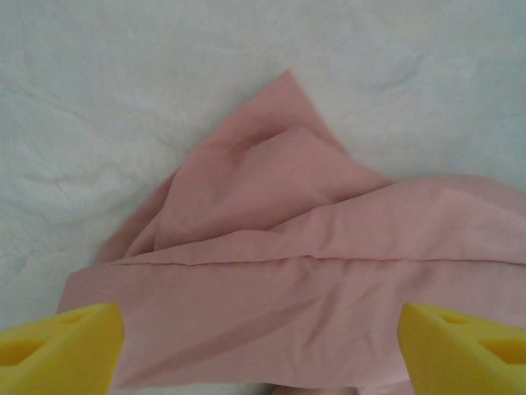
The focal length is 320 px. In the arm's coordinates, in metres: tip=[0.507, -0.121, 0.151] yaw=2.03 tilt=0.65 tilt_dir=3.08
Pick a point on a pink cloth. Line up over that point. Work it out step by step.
Pink cloth: pixel (269, 267)
Spot straight below the gripper: (200, 277)
Error right in the image: about 0.040 m
Error up in the image: about 0.005 m
Image right, in the arm's axes = (cos(yaw), sin(yaw)) = (cos(2.03), sin(2.03)) = (-0.443, 0.896)
Image up, in the arm's axes = (-sin(yaw), cos(yaw)) = (-0.896, -0.443)
Move = error right * image right + error up * image up = 0.040 * (-0.443, 0.896) + 0.005 * (-0.896, -0.443) = (-0.022, 0.034) m
New position = tip + move = (0.507, -0.121) + (-0.022, 0.034) = (0.485, -0.087) m
Distance to move = sqrt((-0.022)^2 + 0.034^2) = 0.040 m
Already lined up (within 0.02 m)? 0.040 >= 0.02, so no
